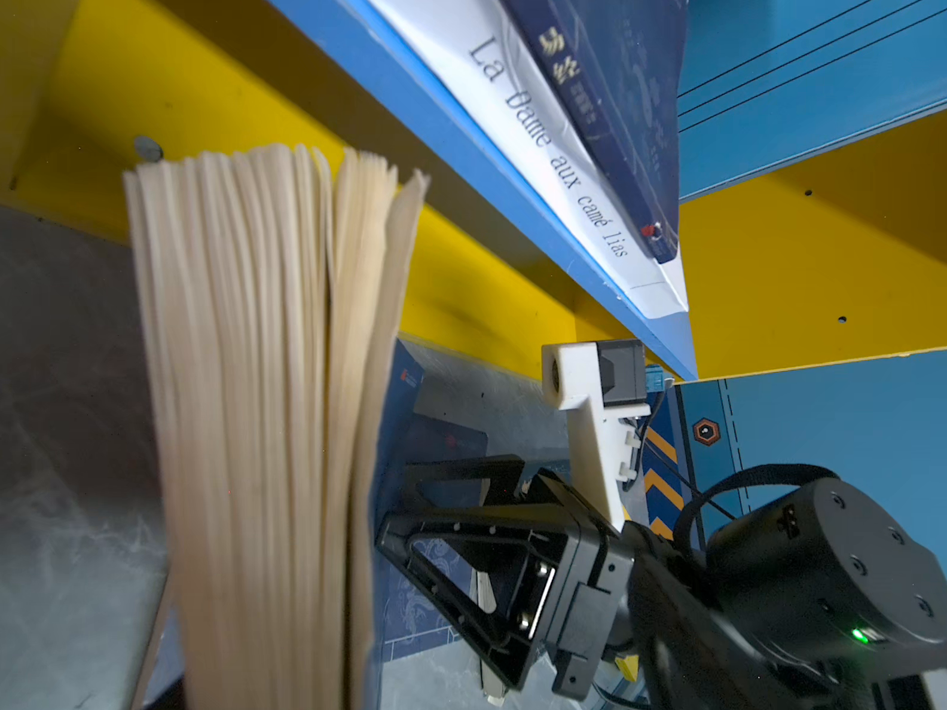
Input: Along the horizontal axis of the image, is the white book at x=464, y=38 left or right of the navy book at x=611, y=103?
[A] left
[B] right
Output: A
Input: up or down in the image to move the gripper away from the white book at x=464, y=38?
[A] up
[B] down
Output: B
